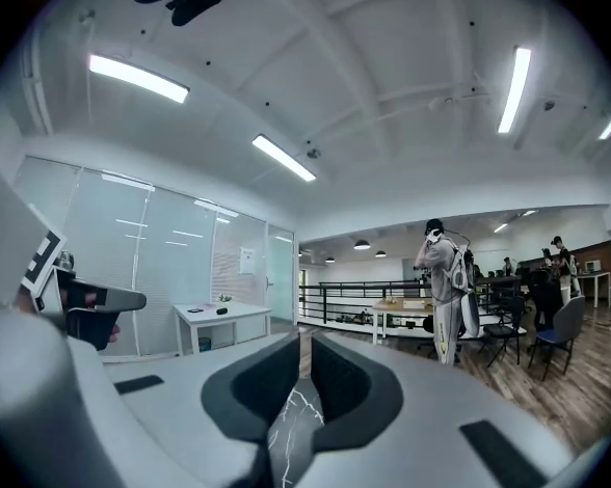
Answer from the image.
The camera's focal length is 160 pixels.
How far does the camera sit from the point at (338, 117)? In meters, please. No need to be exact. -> Approx. 2.34 m.
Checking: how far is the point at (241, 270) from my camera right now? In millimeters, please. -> Approx. 2783 mm.
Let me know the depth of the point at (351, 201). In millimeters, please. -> Approx. 3533 mm.
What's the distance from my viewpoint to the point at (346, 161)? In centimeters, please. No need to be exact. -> Approx. 335 cm.
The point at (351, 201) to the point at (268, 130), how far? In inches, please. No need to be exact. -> Approx. 90 in.
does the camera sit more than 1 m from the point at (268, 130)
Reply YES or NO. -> YES.
